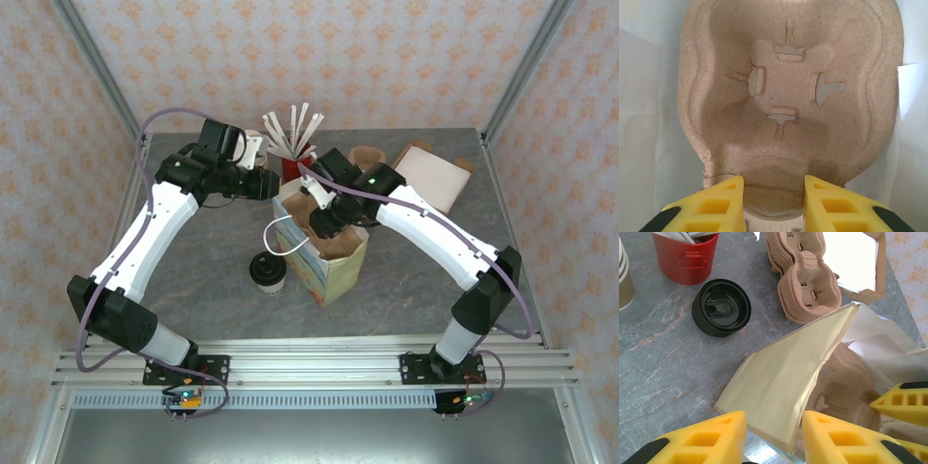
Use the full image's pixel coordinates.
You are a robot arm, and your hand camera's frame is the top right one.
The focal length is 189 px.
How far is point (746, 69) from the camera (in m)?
0.12
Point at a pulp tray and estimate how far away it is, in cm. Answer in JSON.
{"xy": [788, 97], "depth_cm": 12.6}
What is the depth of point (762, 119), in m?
0.13
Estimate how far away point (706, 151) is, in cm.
9.1
